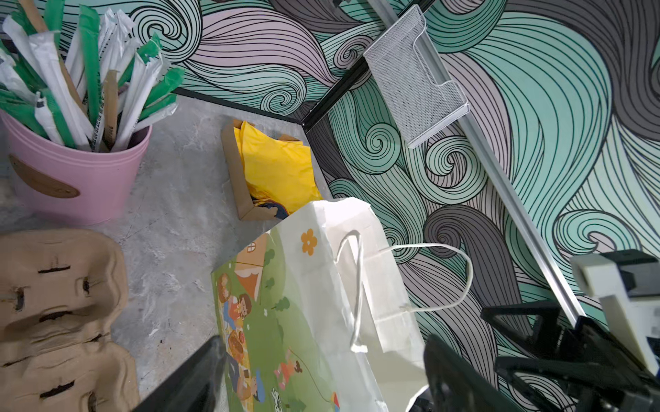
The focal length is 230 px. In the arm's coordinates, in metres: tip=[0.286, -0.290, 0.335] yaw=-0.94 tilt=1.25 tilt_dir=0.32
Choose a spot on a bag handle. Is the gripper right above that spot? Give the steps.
Bag handle: at (356, 348)
Spot straight below the gripper: (145, 387)
Offset right in the image ≈ 0.095 m
Offset up in the image ≈ 0.017 m
Image right, in the arm's axes = (cos(yaw), sin(yaw)) = (cos(-0.94), sin(-0.94)) = (0.590, -0.808)
Image up, in the arm's axes = (-sin(yaw), cos(yaw)) = (0.808, 0.590)
Move = offset right × image right + offset up × image up = 0.095 × (0.590, -0.808) + 0.017 × (0.808, 0.590) = (0.070, -0.067) m
Goal = tip + move = (0.286, -0.290) + (0.070, -0.067) = (0.356, -0.357) m
Distance to move = √(0.070² + (-0.067)²) = 0.097 m
Lined up (within 0.02 m)? 0.097 ≥ 0.02, so no
